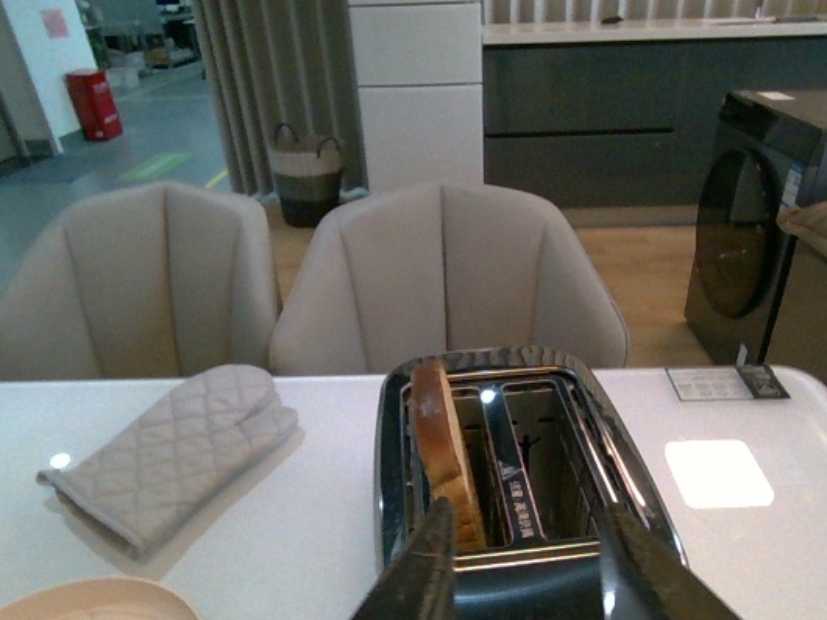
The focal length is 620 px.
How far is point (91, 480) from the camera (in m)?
0.58
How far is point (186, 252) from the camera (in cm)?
95.0
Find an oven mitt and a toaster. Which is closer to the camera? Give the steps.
Oven mitt: at (225, 417), depth ≈ 67.6 cm
Toaster: at (554, 456), depth ≈ 45.7 cm
Depths: 45.7 < 67.6
Answer: toaster
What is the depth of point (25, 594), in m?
0.46
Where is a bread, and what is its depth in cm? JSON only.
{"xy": [433, 409], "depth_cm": 33.6}
